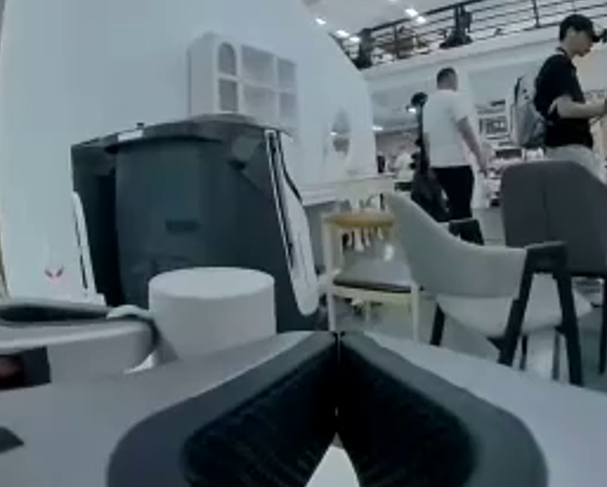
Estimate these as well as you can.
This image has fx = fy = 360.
The cup at (213, 306) and the spot at (582, 192) sit about 1185 mm from each other.
The cup at (213, 306) sits 206 mm from the camera.
From the viewpoint of this photo, the spot at (355, 147) is 4282 mm away.
The range from the camera to the spot at (582, 192) is 928 mm.
The segment joining the spot at (539, 322) and the spot at (279, 315) has a length of 830 mm.
The camera is separated from the spot at (478, 263) by 756 mm.
The photo places the spot at (279, 315) at a depth of 1292 mm.
For the spot at (539, 322) versus the spot at (298, 121), the deeper object is the spot at (298, 121).
